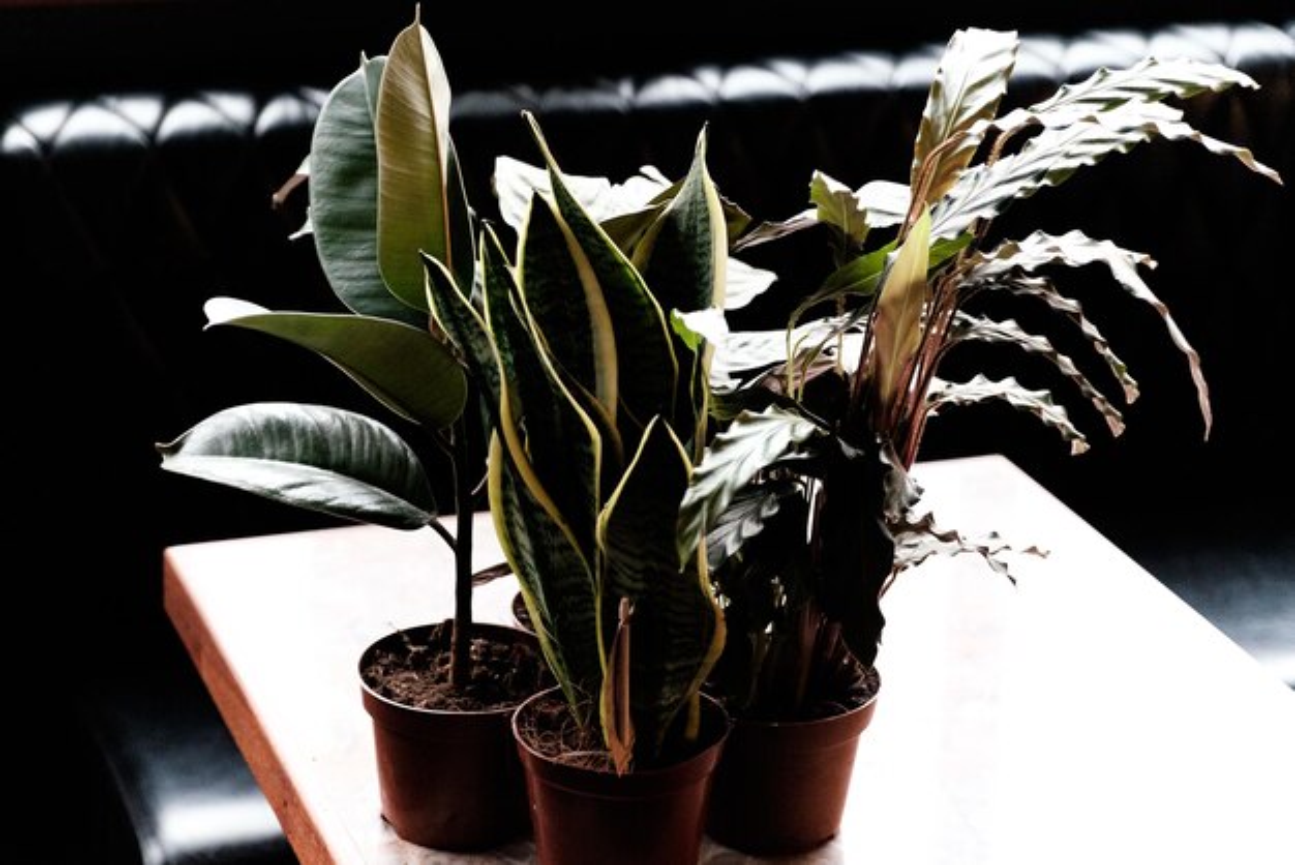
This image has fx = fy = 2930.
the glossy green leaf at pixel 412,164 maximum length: 0.17 meters
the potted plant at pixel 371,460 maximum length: 0.48 meters
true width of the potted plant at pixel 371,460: 0.20 meters
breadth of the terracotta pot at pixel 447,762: 0.12 meters
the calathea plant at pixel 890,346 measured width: 0.30 meters
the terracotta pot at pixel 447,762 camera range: 1.82 meters
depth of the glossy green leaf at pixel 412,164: 1.76 meters
